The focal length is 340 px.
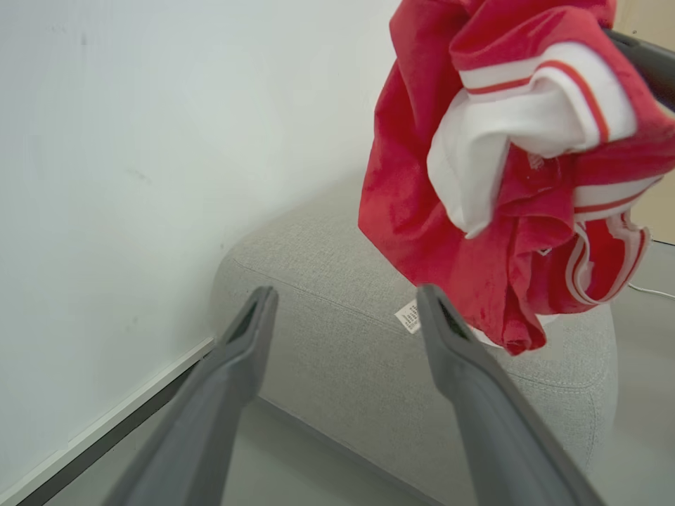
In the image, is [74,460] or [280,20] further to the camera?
[280,20]

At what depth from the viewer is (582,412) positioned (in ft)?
1.084

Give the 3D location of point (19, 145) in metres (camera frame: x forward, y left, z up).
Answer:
(0.373, 0.354, 0.121)

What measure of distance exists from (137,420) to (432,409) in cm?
54.1

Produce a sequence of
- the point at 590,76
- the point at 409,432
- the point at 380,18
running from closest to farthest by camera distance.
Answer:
the point at 590,76 → the point at 409,432 → the point at 380,18

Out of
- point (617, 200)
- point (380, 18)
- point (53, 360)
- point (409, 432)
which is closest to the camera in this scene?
point (617, 200)

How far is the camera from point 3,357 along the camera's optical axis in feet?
1.330

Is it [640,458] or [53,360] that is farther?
[640,458]

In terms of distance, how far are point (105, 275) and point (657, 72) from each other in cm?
61.2

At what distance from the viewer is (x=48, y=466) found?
1.547 feet

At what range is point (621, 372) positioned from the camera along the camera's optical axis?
76.6 cm

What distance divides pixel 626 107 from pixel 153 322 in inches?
25.93

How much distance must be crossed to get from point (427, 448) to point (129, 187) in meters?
0.533

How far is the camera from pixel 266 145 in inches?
28.16

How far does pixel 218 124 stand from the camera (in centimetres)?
59.9

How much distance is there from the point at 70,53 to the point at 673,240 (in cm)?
178.9

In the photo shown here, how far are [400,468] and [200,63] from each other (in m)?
0.660

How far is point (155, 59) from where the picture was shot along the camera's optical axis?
0.478m

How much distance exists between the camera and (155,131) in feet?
1.667

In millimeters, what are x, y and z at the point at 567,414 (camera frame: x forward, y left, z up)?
(329, -231, -162)

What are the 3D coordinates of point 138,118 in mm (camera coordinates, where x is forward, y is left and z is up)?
(480, 277, 188)

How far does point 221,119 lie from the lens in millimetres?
603

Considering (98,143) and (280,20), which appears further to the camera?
(280,20)
